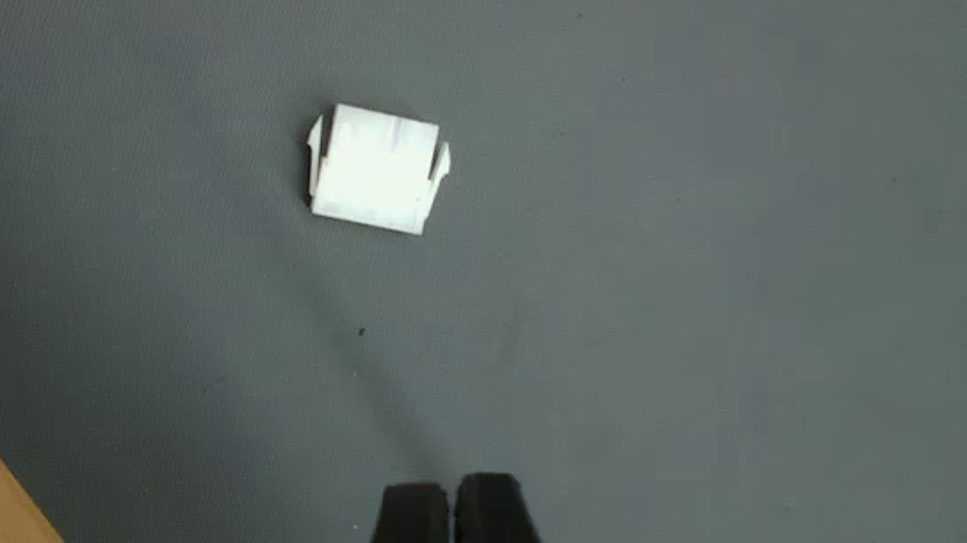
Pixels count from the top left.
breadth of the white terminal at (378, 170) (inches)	1.2
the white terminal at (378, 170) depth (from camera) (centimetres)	23.3
